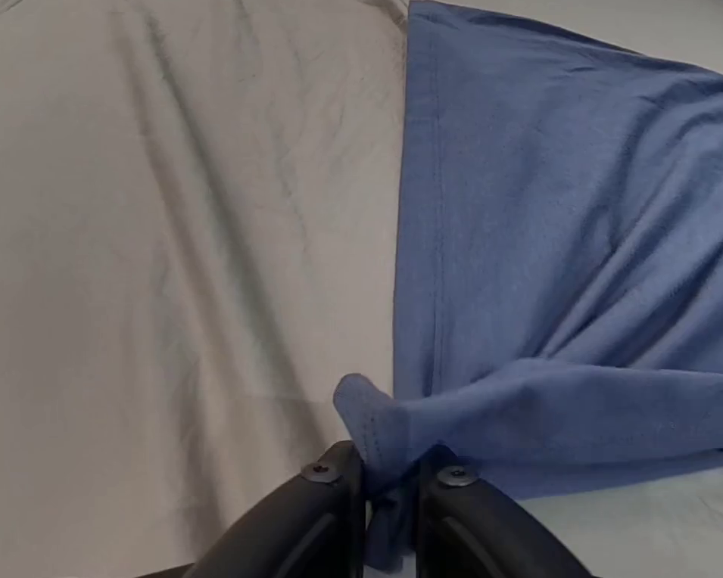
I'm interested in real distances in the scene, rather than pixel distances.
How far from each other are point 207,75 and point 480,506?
27.2cm

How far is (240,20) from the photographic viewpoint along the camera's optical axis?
29.0 cm

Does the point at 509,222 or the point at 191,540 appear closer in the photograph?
the point at 191,540

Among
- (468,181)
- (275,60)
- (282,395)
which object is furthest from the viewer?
(275,60)

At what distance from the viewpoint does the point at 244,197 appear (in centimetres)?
18.7

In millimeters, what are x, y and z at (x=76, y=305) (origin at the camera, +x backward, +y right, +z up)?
(-153, -117, -8)

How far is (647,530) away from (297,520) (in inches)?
5.12

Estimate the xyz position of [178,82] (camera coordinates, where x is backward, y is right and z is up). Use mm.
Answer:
(-238, -119, 128)

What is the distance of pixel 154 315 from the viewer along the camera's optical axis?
0.504 ft

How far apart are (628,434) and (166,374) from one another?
163mm

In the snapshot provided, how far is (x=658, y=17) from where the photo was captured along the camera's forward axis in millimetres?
434

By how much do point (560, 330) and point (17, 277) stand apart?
0.769ft

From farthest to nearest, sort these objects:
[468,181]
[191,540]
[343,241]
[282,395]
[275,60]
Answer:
[275,60] → [468,181] → [343,241] → [282,395] → [191,540]

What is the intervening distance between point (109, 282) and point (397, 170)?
139 millimetres

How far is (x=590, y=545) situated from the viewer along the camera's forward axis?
0.117 meters

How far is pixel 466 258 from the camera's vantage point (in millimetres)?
173

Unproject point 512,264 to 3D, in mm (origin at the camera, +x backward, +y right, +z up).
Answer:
(-172, 62, 10)

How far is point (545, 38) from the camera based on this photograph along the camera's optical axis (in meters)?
0.301

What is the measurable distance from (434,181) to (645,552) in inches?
7.15

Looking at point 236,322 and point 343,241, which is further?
point 343,241

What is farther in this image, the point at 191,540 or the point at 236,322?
the point at 236,322

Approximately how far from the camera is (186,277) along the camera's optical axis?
16.3cm

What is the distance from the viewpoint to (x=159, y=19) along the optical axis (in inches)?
11.57
